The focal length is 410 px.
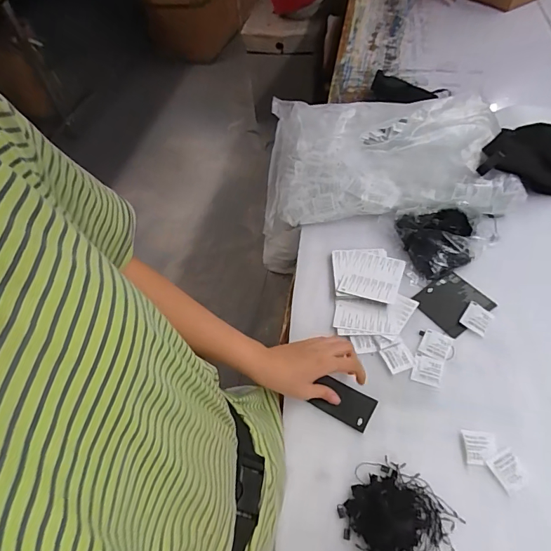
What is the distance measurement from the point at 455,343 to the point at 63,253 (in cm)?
54.8

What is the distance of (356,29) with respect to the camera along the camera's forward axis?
139.7 centimetres

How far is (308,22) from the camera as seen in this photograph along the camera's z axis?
6.536 feet

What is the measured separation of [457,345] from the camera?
599mm

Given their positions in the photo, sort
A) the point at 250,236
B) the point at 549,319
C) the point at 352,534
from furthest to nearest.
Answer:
the point at 250,236 → the point at 549,319 → the point at 352,534

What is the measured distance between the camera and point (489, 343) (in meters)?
0.607

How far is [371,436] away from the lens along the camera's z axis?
1.738 ft

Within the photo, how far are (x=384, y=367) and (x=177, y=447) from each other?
38.5cm

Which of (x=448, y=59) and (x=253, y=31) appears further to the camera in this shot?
(x=253, y=31)

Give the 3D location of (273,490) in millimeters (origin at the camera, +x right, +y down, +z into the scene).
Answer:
(-2, 204, 390)

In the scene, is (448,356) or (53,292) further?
(448,356)

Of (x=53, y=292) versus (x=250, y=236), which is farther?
(x=250, y=236)

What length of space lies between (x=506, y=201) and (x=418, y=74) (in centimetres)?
58.2

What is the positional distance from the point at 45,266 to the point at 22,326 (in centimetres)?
3.2

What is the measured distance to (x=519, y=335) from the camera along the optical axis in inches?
24.56

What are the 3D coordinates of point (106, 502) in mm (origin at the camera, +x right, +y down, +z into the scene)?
(-87, 117, 210)

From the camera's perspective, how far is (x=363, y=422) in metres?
0.537

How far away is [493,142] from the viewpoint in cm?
74.4

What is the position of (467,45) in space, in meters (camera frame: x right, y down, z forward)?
(0.552, -0.664, 1.185)

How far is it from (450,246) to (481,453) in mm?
312

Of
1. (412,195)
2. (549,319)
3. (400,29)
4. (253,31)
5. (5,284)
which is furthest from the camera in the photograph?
(253,31)

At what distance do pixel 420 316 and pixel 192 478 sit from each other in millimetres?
457

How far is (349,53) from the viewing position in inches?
48.38
